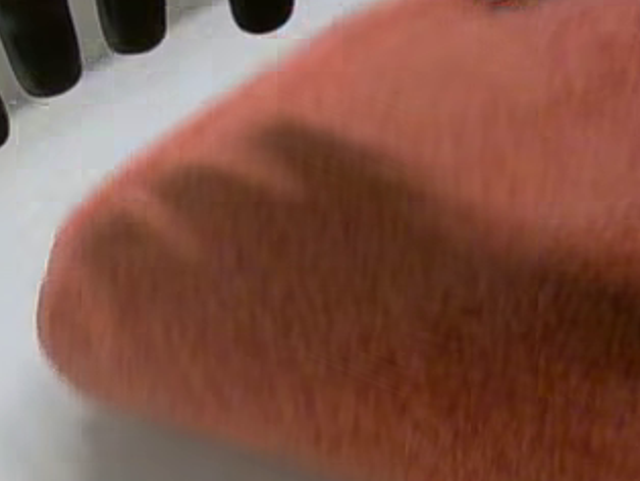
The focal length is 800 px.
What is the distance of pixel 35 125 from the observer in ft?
1.881

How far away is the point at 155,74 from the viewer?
0.557 meters

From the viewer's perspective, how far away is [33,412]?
0.234m

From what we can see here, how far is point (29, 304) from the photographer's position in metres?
0.296

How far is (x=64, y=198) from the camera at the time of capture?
1.275 ft
